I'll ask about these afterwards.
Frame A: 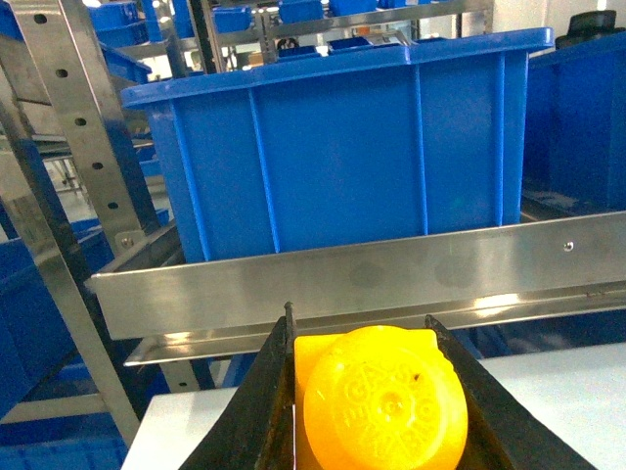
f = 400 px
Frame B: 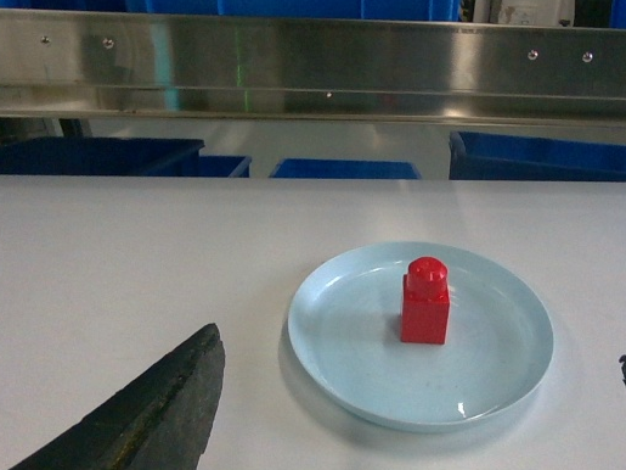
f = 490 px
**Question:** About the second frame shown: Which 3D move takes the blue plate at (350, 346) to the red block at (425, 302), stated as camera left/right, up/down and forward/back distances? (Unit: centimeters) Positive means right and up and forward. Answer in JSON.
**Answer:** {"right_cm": 5.0, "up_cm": 3.3, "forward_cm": -1.7}

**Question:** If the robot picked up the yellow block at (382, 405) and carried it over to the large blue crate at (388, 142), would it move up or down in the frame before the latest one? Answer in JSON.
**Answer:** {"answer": "up"}

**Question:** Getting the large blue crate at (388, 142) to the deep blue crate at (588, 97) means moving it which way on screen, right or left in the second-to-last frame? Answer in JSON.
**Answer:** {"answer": "right"}

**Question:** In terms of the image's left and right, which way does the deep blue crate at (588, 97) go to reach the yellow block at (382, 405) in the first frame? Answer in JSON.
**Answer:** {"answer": "left"}

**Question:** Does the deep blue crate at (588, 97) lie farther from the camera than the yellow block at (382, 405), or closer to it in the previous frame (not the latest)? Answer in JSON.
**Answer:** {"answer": "farther"}

